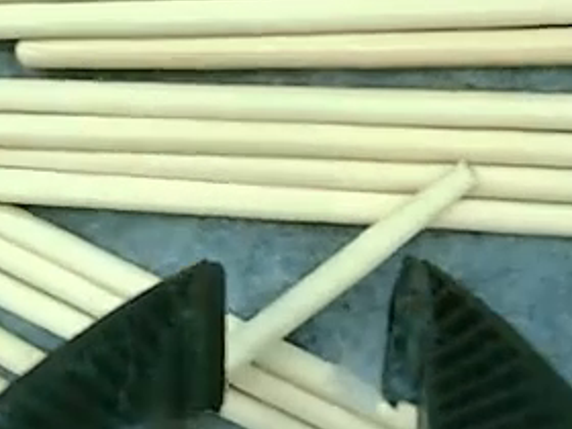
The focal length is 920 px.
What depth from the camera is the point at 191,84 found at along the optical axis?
144 mm

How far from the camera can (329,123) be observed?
14.2cm

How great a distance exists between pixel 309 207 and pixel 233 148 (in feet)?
0.051

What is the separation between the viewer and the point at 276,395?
163 mm

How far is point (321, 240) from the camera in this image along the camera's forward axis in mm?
157

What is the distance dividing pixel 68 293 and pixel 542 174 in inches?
3.19

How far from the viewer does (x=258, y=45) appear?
0.454 ft

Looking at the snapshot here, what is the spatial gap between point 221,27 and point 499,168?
0.048 meters

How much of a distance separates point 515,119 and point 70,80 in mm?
71

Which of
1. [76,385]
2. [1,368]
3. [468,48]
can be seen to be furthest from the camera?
[1,368]

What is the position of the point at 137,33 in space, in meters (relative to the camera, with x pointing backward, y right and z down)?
(-0.140, -0.023, -0.028)

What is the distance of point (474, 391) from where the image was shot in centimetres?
10.4

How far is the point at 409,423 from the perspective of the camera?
162 millimetres

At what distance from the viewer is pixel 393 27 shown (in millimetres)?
136

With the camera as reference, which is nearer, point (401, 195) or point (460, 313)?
point (460, 313)

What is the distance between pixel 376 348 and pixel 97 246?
0.170 ft

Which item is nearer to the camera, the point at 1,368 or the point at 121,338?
the point at 121,338

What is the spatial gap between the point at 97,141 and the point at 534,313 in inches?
3.06

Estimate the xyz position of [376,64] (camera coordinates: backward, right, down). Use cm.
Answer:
(-13.9, 1.4, -2.3)

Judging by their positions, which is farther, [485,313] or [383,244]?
[383,244]

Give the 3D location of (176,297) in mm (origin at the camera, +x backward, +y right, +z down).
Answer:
(-120, -14, 11)

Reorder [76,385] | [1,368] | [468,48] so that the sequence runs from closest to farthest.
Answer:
[76,385], [468,48], [1,368]

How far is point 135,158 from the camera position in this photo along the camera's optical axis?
147 millimetres
